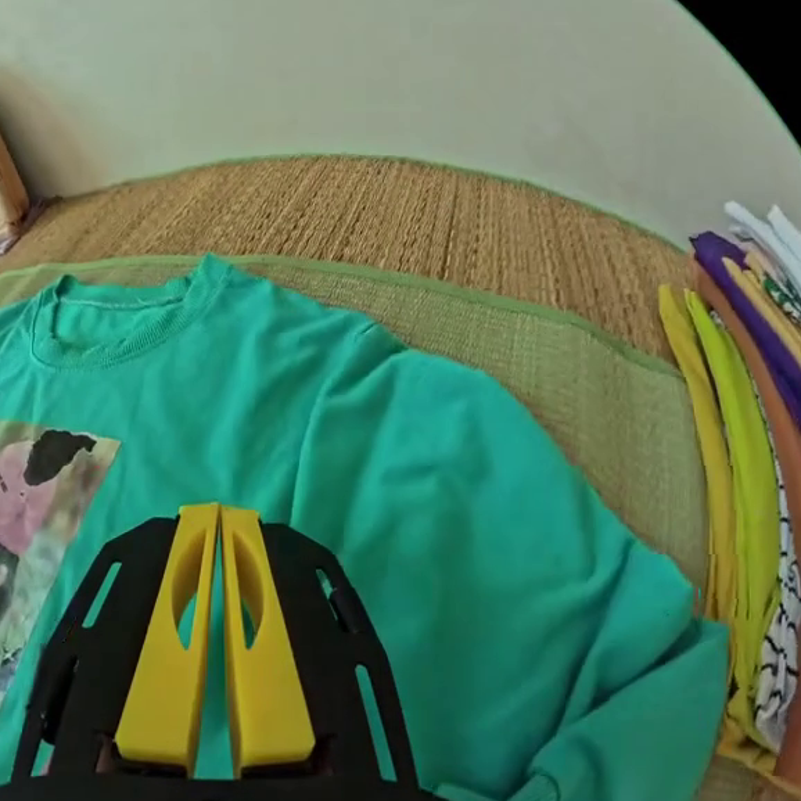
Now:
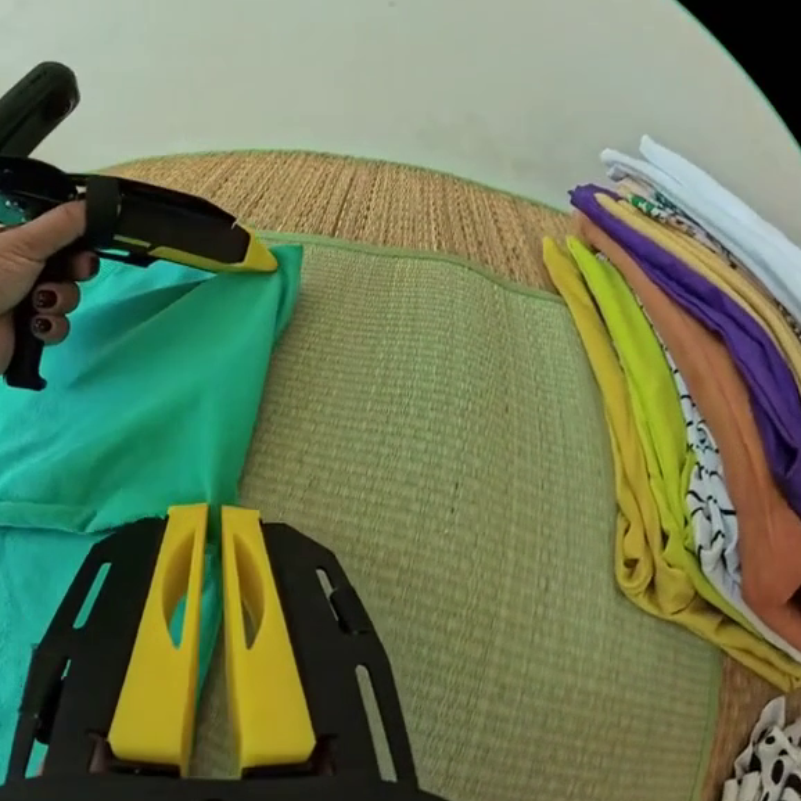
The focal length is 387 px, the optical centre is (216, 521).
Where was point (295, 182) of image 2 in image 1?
[394, 199]
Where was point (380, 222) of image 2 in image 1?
[492, 260]
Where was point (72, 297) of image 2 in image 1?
moved
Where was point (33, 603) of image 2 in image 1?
hidden
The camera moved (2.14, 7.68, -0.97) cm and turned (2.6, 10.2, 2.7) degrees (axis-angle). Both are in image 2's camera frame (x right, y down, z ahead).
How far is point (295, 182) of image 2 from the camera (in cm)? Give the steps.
In image 1: (394, 199)
Lens distortion: too large to triangulate
Depth by eye ≈ 37.4 cm
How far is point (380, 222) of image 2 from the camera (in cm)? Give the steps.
In image 1: (492, 260)
Lens distortion: too large to triangulate
Depth by eye ≈ 32.3 cm
